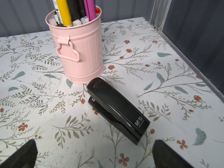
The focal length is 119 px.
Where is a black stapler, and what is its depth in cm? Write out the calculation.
Location: (118, 109)
Opposite edges: (88, 83), (143, 134)
Apparent span = √((143 − 88)² + (134 − 83)²) = 75 px
Actual span ≈ 9.6 cm
Depth = focal length × actual span / apparent span = 119 × 9.6 / 75 = 15.2 cm
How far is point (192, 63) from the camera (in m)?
0.295
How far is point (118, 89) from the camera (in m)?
0.230
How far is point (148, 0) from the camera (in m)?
0.393
